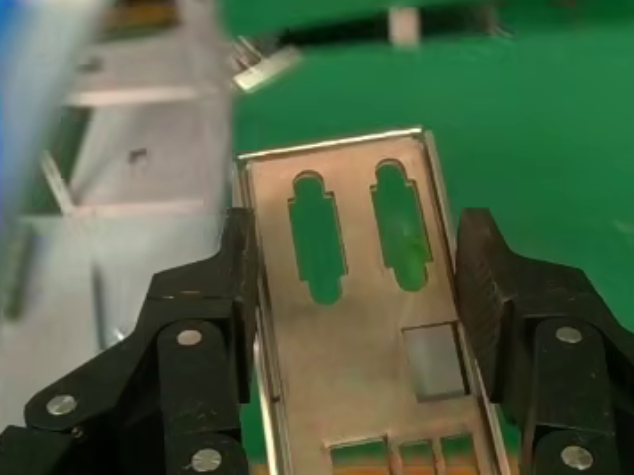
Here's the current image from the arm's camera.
point (602, 61) range from camera:
28.5 inches
range to the punched plate at (372, 352):
6.3 inches
point (572, 249) distance to camera:
22.6 inches
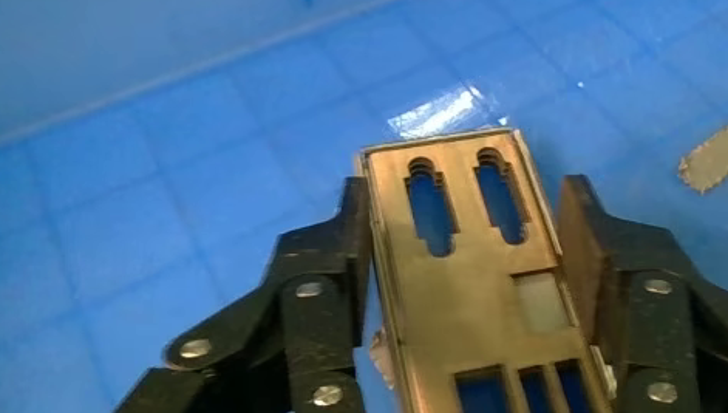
point (626, 48) range from camera:
10.2 inches
range to the tray floor at (112, 206):
9.1 inches
point (169, 246) distance to camera:
8.6 inches
